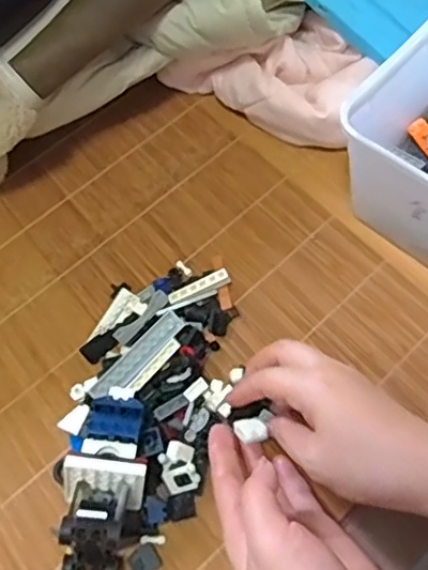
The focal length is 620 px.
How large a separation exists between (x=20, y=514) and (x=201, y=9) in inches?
14.87

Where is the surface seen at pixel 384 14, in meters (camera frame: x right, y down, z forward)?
(0.144, -0.228, 0.490)

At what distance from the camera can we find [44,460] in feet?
1.479

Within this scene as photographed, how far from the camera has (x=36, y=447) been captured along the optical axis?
454 millimetres

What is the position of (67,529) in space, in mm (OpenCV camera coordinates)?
(-77, 129, 360)

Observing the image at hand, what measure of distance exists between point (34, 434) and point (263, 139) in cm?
29.4

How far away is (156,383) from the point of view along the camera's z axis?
447mm

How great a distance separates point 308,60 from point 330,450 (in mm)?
320

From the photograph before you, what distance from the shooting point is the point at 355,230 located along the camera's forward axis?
48.1 cm

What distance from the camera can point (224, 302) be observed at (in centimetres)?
47.2

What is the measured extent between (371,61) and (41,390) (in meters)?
0.370

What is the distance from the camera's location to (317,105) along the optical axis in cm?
47.7

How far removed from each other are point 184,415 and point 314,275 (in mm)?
139

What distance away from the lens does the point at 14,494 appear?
17.41 inches

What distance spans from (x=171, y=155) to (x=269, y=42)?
12.9 cm

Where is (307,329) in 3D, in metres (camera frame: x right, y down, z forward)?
(0.069, 0.031, 0.456)

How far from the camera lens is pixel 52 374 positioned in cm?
47.4

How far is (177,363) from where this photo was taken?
441 millimetres
